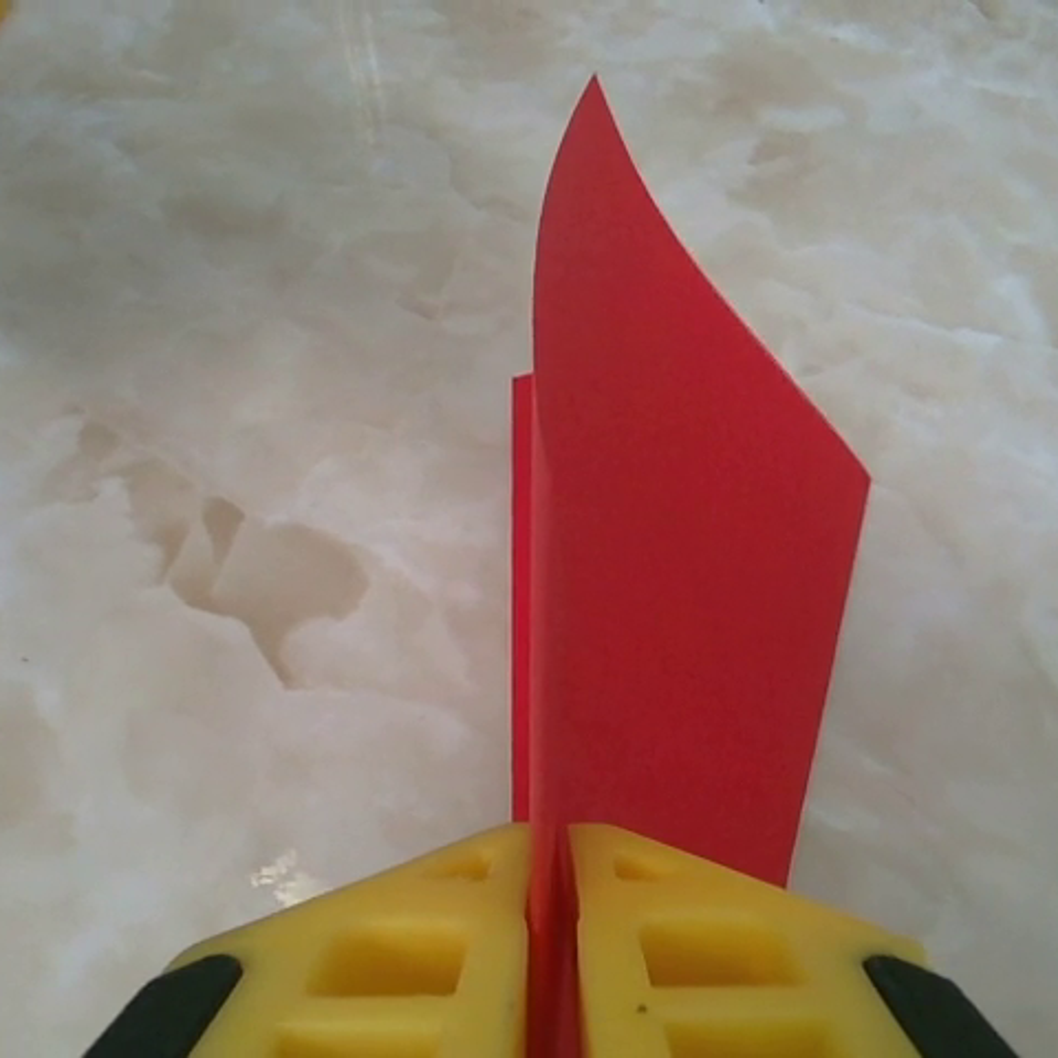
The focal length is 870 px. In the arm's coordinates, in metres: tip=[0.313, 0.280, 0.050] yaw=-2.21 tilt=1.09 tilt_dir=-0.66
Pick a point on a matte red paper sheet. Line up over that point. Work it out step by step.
Matte red paper sheet: at (726, 649)
Where the gripper would land: (545, 947)
Offset right in the image: about 0.029 m
Offset up in the image: about 0.044 m
Image right, in the arm's axes = (cos(yaw), sin(yaw)) = (cos(-2.21), sin(-2.21)) = (-0.597, -0.803)
Image up, in the arm's axes = (-sin(yaw), cos(yaw)) = (0.803, -0.597)
Move = offset right * image right + offset up * image up = 0.029 * (-0.597, -0.803) + 0.044 * (0.803, -0.597) = (0.018, -0.050) m
New position = tip + move = (0.313, 0.280) + (0.018, -0.050) = (0.331, 0.230) m
Length of the move = sqrt(0.018^2 + (-0.050)^2) = 0.053 m
Lined up before moving (within 0.02 m)? 0.053 >= 0.02, so no
